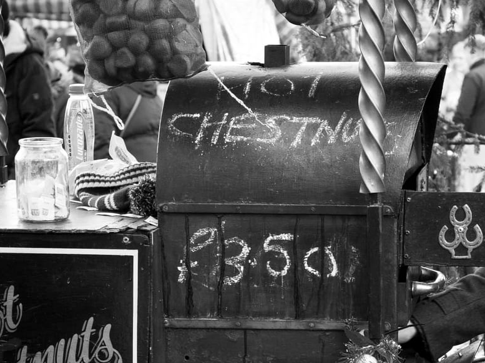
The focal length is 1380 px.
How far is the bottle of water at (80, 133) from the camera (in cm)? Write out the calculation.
Edge pixels: (74, 84), (74, 193)
True span ~ 26.9 cm
Apparent span = 193 - 84 = 109 px
Depth = focal length * true span / apparent span = 1380 * 26.9 / 109 = 340.6 cm
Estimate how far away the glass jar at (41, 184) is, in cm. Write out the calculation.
Edge pixels: (40, 137), (42, 221)
True span ~ 17.4 cm
Apparent span = sqrt((42 - 40)**2 + (221 - 137)**2) = 84 px
Depth = focal length * true span / apparent span = 1380 * 17.4 / 84 = 285.9 cm
